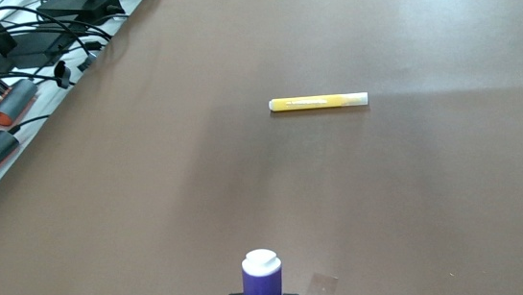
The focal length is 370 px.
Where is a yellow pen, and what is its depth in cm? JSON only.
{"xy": [325, 101], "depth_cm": 50.5}
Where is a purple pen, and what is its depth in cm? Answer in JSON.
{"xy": [261, 266], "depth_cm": 14.9}
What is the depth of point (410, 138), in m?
0.446
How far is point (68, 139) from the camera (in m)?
0.557
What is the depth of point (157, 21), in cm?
79.2
